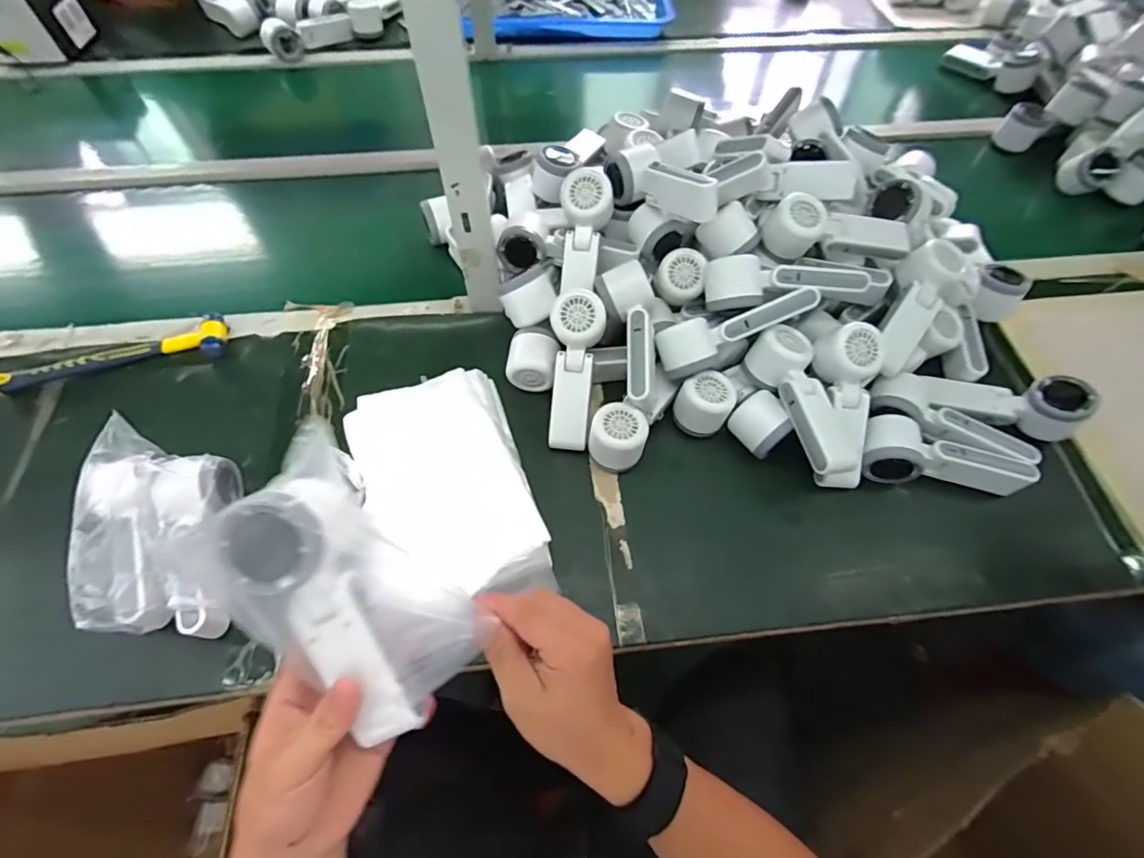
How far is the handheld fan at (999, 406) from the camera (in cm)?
56.2
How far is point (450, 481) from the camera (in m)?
0.482
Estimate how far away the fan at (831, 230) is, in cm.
57.4
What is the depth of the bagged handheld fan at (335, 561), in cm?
30.2
